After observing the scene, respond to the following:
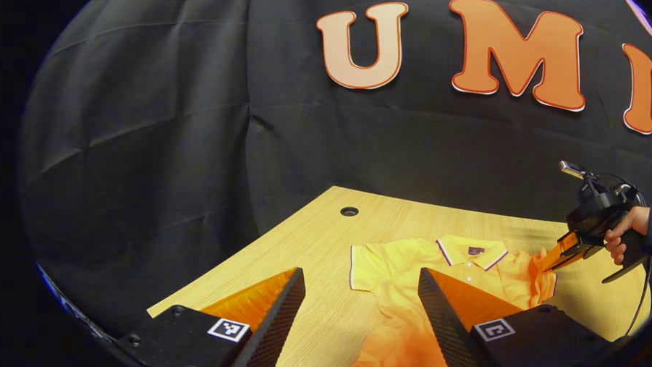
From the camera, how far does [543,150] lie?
39.3 cm

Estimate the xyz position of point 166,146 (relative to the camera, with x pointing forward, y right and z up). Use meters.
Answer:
(0.596, -0.509, 0.121)

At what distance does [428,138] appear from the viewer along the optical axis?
0.595 m

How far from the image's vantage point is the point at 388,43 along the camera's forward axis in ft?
1.654

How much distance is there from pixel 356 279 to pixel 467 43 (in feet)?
2.222

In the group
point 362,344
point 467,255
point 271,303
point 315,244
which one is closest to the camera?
point 271,303

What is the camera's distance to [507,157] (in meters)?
0.470

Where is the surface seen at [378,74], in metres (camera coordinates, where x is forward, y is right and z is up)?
(0.569, 0.137, 0.348)

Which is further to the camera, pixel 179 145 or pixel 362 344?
pixel 179 145

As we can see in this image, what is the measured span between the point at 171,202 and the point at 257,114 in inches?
18.63

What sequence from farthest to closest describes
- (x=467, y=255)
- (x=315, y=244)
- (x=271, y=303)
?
(x=315, y=244), (x=467, y=255), (x=271, y=303)

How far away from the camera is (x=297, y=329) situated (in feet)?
1.059

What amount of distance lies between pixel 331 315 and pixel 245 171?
0.671 m

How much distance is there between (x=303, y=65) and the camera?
2.211 ft

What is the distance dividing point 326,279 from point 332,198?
0.397m

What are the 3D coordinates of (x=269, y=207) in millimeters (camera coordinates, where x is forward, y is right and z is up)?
(901, -227, -108)

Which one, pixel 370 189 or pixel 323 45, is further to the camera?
pixel 370 189

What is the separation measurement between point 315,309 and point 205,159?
2.058 feet

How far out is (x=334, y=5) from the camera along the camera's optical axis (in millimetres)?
520

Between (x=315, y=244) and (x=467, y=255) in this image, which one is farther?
(x=315, y=244)

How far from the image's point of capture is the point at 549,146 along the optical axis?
14.85 inches

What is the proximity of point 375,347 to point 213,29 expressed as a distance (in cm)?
107.5

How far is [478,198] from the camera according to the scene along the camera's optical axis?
57.5cm
